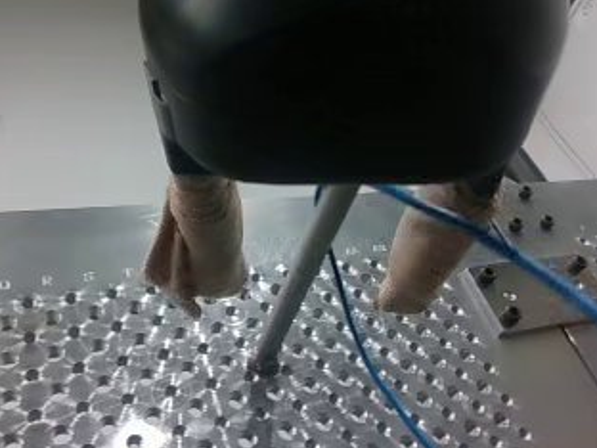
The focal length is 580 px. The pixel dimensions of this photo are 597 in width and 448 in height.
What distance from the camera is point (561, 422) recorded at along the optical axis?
0.33 m

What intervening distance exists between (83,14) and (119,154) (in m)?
0.56

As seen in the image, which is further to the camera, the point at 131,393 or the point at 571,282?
the point at 571,282

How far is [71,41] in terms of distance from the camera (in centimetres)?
154.7

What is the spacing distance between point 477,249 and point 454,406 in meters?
0.12

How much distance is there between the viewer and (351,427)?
11.44 inches

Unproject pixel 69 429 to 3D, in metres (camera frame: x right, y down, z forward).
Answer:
(-0.101, 0.091, 0.254)

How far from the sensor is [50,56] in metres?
1.48

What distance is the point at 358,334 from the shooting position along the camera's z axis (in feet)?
1.08

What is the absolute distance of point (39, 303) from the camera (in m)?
0.29

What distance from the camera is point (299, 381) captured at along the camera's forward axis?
30.0 cm

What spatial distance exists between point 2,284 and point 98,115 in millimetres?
1183

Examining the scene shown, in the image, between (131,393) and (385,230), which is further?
(385,230)

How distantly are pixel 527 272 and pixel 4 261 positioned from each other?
319mm

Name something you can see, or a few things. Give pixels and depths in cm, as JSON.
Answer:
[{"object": "upright post", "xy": [310, 253], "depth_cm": 23.3}]

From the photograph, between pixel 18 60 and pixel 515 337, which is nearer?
pixel 515 337

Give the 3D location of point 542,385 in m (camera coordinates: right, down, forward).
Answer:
(0.142, 0.094, 0.340)

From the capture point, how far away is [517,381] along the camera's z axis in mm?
337
